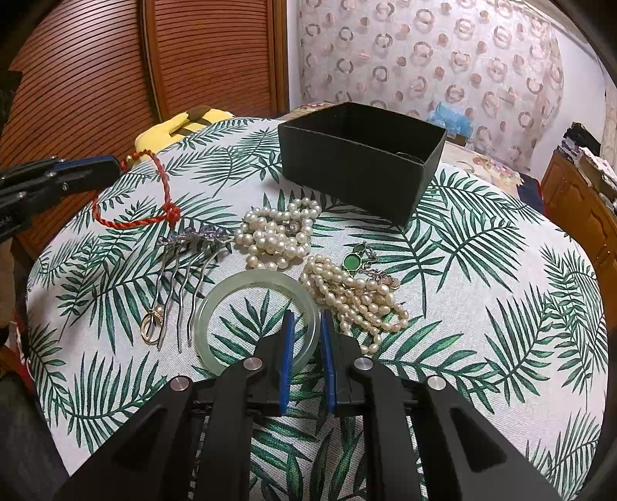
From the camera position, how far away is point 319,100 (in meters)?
1.888

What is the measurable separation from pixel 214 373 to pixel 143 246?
0.136m

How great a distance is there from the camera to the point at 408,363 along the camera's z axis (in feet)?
0.367

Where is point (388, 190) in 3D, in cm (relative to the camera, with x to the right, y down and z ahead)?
(5.9, -5.1, 16.3)

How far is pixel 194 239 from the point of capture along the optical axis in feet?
0.523

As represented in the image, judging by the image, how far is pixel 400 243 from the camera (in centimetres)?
16.8

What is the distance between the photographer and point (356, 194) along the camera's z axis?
185 mm

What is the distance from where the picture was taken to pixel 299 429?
0.093 m

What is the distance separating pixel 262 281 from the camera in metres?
0.148

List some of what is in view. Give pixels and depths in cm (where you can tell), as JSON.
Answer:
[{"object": "silver hair comb", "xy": [198, 236], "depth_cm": 15.9}, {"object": "green pendant", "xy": [351, 263], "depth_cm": 15.5}, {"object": "pale green jade bangle", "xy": [247, 279]}, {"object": "gold ring", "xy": [150, 328]}]

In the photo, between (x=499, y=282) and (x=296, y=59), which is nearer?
(x=499, y=282)

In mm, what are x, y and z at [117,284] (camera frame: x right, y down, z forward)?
(-154, 20, 147)

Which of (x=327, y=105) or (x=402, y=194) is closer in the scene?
(x=402, y=194)

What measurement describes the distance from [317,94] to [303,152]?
7.301 ft

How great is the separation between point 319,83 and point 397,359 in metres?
2.350

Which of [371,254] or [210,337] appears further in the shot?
[371,254]

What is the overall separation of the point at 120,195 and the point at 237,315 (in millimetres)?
264

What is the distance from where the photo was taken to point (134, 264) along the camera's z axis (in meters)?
0.161
